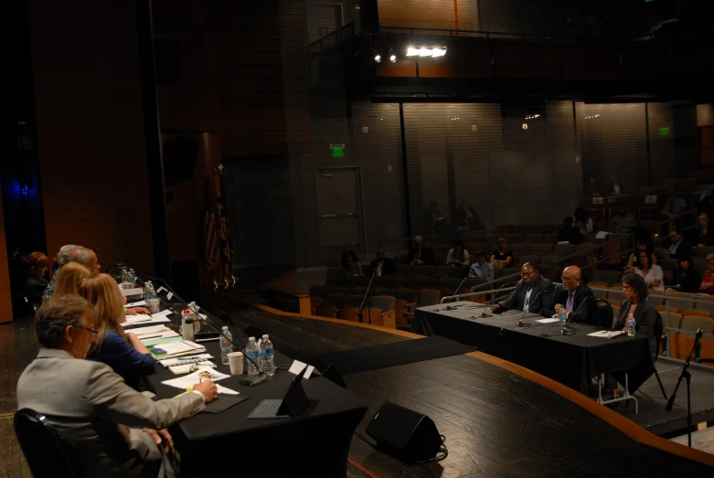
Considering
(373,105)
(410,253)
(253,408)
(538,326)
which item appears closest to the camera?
(253,408)

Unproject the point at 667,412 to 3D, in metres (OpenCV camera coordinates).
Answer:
(2.26, 1.26, 4.93)

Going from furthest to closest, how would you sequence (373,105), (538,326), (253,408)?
(373,105) > (538,326) > (253,408)

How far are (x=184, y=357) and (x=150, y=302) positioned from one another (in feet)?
5.43

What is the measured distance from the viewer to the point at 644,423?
15.6ft

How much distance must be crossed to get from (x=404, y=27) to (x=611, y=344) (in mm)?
9678

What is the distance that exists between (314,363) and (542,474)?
1698mm

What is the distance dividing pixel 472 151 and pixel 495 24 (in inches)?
123

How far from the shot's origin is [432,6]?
14531 millimetres

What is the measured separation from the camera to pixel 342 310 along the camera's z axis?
8680 mm

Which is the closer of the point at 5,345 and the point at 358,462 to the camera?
the point at 358,462

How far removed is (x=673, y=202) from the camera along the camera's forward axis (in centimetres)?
1262

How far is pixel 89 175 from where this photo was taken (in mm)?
9336

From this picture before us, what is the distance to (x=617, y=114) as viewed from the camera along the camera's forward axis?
16062mm

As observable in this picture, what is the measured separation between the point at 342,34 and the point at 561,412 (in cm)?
1051

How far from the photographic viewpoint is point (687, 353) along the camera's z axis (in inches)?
235

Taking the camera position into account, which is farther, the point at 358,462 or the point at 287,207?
the point at 287,207

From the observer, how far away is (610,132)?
16.0 meters

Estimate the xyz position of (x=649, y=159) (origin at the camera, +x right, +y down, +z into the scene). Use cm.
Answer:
(702, -191, 1627)

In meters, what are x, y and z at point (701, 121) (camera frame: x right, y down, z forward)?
(8.43, -2.89, 16.59)

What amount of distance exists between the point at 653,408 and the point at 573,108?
38.1ft

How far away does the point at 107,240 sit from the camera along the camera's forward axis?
372 inches

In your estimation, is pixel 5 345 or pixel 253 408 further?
pixel 5 345
